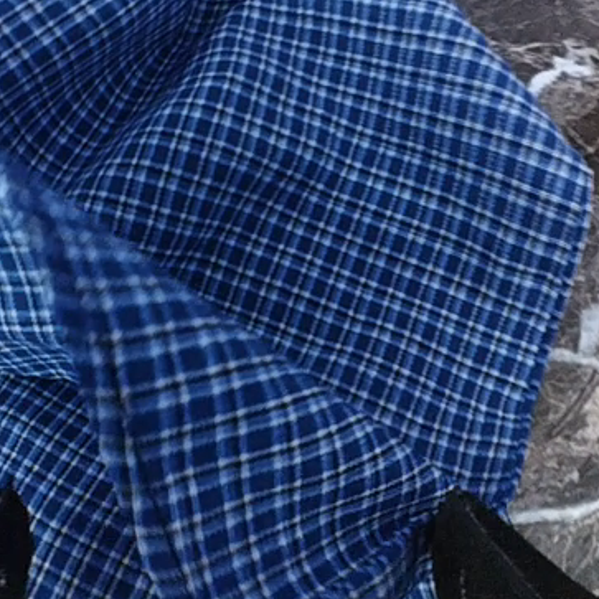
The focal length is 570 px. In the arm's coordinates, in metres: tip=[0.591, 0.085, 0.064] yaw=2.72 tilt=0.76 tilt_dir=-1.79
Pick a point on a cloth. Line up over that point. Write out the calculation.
Cloth: at (142, 205)
Spot straight below the gripper: (235, 526)
Offset right in the image ~ -0.023 m
Offset up in the image ~ 0.065 m
Image right, in the arm's axes = (cos(yaw), sin(yaw)) = (cos(2.72), sin(2.72)) = (-0.912, 0.409)
Image up, in the arm's axes = (-sin(yaw), cos(yaw)) = (-0.409, -0.912)
Move = offset right * image right + offset up * image up = -0.023 * (-0.912, 0.409) + 0.065 * (-0.409, -0.912) = (-0.006, -0.069) m
Target = tip + move = (0.591, 0.085) + (-0.006, -0.069) = (0.585, 0.016) m
Distance to move = sqrt((-0.006)**2 + (-0.069)**2) = 0.069 m
Lined up to begin with (within 0.02 m)? 0.069 >= 0.02, so no
